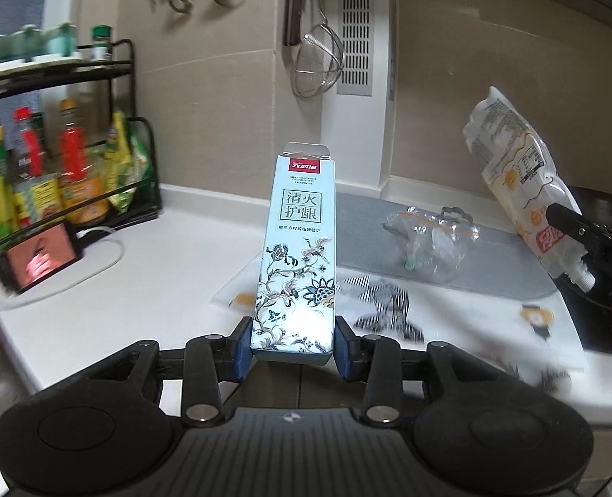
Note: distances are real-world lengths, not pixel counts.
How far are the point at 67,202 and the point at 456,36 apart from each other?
975mm

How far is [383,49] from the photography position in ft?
1.83

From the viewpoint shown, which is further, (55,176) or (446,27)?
(446,27)

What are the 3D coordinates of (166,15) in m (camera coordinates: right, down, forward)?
(-0.291, -0.501, 0.464)

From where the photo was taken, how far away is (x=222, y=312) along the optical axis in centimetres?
36.5

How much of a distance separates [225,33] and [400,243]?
50.2cm

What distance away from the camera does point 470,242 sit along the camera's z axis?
1.549 ft

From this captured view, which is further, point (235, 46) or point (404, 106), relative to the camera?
point (404, 106)

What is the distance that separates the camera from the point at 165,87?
0.54m

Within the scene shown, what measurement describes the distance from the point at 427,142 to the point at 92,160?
795 millimetres

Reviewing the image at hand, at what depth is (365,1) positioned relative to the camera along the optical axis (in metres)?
0.52

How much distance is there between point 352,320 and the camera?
0.33 metres

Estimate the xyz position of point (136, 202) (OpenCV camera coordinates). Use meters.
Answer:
(-0.379, -0.105, 0.610)

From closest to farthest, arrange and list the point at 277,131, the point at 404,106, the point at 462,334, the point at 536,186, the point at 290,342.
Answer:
the point at 290,342 → the point at 536,186 → the point at 462,334 → the point at 277,131 → the point at 404,106

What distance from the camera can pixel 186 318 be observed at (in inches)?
13.71

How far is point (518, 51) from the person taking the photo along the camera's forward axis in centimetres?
51.9

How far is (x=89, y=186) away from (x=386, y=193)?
2.242 ft
